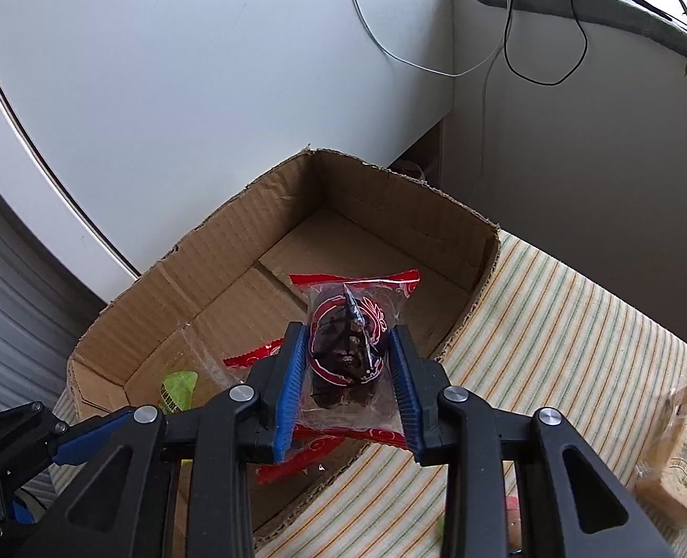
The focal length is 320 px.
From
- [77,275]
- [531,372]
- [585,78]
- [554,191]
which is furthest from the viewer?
[554,191]

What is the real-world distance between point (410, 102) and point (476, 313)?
1.297 ft

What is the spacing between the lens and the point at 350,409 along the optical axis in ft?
0.341

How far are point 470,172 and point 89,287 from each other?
2.346 feet

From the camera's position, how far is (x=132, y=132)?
19.2cm

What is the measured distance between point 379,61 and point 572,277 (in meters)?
0.349

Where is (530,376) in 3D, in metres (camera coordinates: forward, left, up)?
(0.174, -0.119, -0.065)

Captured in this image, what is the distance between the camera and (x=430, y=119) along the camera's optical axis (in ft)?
1.738

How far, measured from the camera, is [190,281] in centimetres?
22.0

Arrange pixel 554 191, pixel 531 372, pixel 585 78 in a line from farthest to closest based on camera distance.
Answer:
pixel 554 191 → pixel 585 78 → pixel 531 372

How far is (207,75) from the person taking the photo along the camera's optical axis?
213 mm

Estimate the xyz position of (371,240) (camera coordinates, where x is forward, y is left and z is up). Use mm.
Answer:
(251, -22, 30)

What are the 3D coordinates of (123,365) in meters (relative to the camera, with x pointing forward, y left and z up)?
(0.201, 0.170, -0.071)

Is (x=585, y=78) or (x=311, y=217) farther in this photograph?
(x=585, y=78)

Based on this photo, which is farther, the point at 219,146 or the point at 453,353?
the point at 219,146

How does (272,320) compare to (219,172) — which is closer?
(272,320)

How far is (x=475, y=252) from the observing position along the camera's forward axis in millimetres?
188

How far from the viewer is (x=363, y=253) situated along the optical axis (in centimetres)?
24.5

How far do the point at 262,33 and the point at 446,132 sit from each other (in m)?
0.507

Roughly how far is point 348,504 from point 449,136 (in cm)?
68.4

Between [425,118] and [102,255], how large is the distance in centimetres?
53.7

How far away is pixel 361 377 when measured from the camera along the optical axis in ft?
0.335

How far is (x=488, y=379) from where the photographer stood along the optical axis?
180 millimetres
